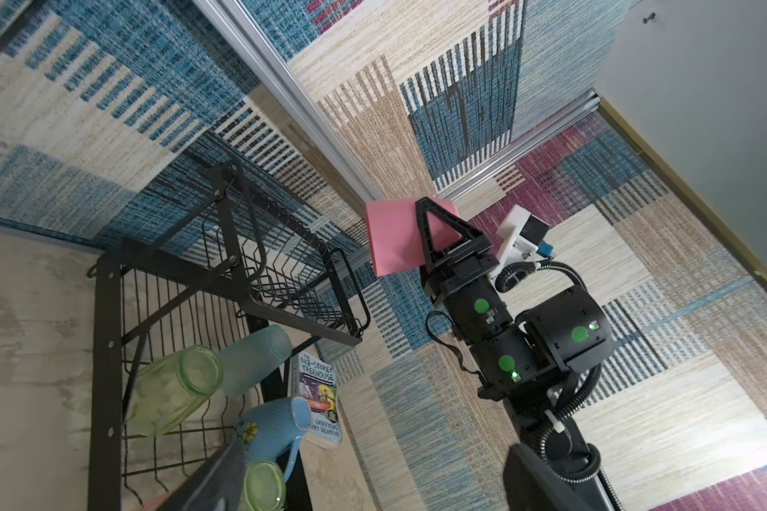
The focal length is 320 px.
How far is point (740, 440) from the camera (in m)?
0.626
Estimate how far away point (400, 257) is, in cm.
34.7
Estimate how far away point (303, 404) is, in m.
0.517
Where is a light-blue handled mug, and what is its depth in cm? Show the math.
Pixel: (272, 428)
Edge pixels: (240, 416), (299, 442)
Size in the image = √((299 - 240)² + (442 - 416)²) = 64 px
Actual size ≈ 10.3 cm
Distance = focal length × actual size / size in the image = 320 × 10.3 / 64 = 51.5 cm
